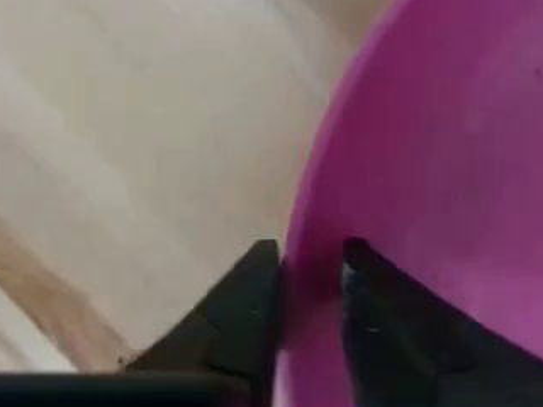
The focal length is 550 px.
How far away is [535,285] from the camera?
10.4 cm

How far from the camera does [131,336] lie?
0.12 metres

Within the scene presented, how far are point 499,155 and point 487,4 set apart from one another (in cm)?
2.7

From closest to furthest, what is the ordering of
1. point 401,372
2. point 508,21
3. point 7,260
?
1. point 401,372
2. point 508,21
3. point 7,260

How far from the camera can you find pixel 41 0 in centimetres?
11.2

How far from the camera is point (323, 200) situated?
0.324 feet

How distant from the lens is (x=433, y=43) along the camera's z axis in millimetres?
94

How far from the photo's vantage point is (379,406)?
8.1cm

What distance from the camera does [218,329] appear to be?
6.9 cm

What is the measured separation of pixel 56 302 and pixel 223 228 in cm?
4.5

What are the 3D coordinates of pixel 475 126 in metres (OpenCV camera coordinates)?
(0.037, -0.014, 0.099)

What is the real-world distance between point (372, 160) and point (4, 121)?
0.08 meters

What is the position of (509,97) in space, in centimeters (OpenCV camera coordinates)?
(4.2, -1.9, 9.7)

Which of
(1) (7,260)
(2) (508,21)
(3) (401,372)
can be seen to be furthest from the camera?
(1) (7,260)

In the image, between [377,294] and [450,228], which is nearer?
[377,294]

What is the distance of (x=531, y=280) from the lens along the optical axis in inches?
4.07

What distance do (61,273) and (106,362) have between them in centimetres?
2.3

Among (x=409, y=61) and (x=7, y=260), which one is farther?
(x=7, y=260)

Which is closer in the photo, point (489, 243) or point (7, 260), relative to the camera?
point (489, 243)

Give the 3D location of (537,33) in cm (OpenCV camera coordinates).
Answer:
(4.6, -2.9, 9.3)

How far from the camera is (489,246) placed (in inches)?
4.07

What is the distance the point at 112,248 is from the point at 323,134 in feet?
0.18

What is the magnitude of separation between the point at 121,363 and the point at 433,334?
8.2 centimetres
